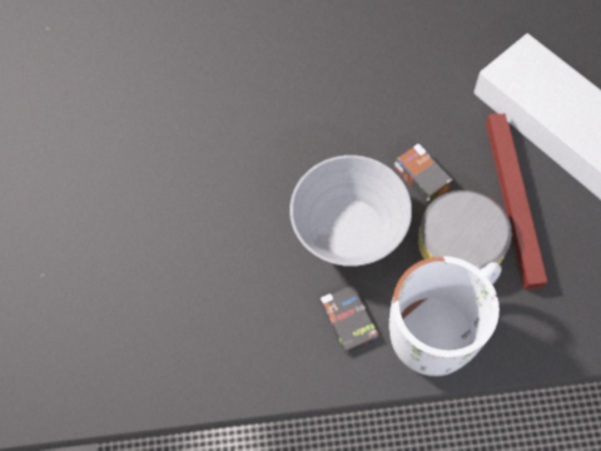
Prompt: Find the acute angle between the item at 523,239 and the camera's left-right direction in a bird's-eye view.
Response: 84°

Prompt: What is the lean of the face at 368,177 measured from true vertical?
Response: 27°

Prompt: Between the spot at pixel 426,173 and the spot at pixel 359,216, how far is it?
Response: 79 mm

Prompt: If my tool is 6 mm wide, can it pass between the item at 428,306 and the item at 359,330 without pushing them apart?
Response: Yep

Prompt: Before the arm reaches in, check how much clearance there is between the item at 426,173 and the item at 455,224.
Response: 9 mm

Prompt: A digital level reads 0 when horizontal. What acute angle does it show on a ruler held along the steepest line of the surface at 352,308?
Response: 0°

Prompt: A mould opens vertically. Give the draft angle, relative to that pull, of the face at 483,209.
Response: 90°

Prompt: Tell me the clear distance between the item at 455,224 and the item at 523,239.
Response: 8 mm

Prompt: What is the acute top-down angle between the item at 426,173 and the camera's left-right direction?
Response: 54°

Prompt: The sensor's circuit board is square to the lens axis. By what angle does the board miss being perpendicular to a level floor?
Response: 66°

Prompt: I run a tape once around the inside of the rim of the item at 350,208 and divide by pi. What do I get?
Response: 111 mm

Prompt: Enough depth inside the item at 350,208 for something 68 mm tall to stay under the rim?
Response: Nope

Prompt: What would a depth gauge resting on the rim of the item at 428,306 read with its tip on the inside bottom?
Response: 90 mm

